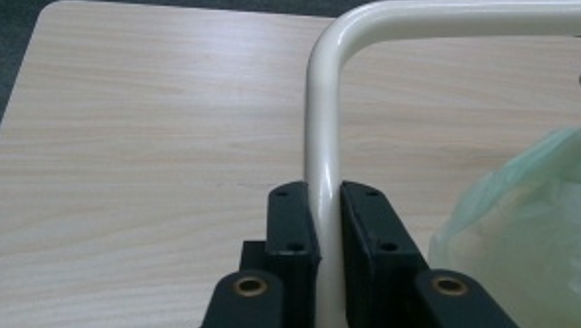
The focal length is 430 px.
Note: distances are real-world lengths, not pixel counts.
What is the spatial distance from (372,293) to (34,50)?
1.238 ft

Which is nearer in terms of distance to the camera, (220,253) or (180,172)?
(220,253)

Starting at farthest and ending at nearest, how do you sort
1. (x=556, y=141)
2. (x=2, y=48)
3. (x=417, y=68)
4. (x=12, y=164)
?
(x=2, y=48), (x=417, y=68), (x=12, y=164), (x=556, y=141)

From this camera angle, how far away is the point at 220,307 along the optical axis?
0.065 meters

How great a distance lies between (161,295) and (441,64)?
1.113ft

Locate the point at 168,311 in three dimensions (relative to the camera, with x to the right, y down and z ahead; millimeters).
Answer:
(-72, 87, 248)

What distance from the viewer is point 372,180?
0.331 meters

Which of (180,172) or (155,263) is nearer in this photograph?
(155,263)

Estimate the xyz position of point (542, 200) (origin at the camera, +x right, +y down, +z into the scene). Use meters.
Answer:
(0.103, 0.015, 0.175)

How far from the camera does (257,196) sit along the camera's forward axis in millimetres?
305

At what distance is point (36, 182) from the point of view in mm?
284

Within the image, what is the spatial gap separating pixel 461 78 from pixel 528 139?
0.086m

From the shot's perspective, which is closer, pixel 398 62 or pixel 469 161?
pixel 469 161

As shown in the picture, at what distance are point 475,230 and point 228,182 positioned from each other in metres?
0.172

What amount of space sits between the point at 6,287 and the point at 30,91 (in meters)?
0.157

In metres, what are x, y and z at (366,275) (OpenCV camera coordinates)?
(0.014, 0.020, 0.077)

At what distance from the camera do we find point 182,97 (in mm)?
350

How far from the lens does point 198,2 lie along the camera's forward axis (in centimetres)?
147.5

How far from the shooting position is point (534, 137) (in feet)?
1.280

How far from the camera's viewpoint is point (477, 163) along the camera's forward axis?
35.9 cm

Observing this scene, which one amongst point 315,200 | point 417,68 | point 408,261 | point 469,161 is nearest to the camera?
point 408,261

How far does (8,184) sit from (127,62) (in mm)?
139

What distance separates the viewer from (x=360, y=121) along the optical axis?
14.39 inches
